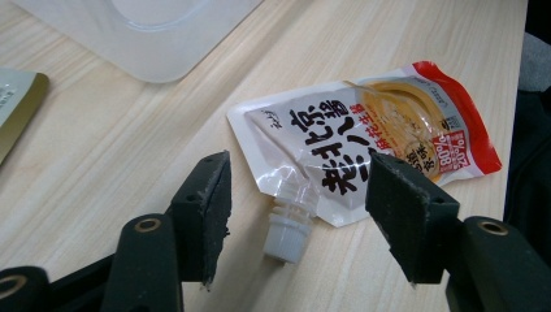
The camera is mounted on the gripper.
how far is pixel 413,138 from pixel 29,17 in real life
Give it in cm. roughly 24 cm
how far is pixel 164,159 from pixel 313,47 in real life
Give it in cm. roughly 13 cm
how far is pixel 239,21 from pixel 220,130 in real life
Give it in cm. roughly 9 cm
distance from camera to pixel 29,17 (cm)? Estimated at 17 cm.
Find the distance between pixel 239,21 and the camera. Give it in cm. Its depth is about 20 cm.
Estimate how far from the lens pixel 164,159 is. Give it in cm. Close to 15 cm.
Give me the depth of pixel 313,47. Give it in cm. The camera is 21 cm from pixel 313,47.
